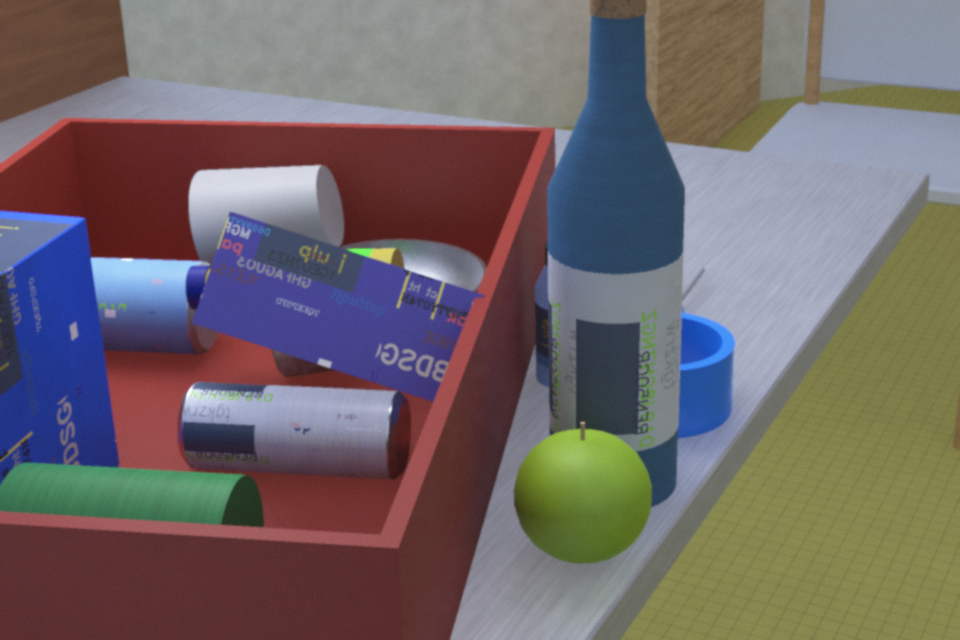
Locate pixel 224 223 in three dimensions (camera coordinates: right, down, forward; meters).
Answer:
(-0.190, -0.072, 1.141)

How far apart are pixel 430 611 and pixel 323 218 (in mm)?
483

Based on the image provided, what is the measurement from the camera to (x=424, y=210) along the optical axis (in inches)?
47.85

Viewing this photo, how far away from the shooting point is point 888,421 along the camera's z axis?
2684 mm

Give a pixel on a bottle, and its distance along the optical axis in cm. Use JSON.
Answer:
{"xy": [617, 258], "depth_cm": 82.5}

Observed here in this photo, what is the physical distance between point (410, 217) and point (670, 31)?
8.503 feet

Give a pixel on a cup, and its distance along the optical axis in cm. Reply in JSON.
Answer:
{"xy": [267, 201], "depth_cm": 114.0}

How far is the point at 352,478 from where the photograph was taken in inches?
36.58

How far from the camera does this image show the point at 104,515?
72.2 cm

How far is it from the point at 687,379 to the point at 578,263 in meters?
0.157

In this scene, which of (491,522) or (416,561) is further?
(491,522)

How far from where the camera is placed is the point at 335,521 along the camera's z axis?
0.884 meters

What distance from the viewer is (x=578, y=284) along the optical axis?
2.754 feet

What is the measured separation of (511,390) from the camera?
38.74 inches

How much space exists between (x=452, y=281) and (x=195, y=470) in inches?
11.70

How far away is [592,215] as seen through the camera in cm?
81.9

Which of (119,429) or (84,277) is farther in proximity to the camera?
(119,429)

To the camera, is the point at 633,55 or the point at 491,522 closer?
the point at 633,55

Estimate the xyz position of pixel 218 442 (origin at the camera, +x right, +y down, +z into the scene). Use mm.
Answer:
(-156, 73, 912)
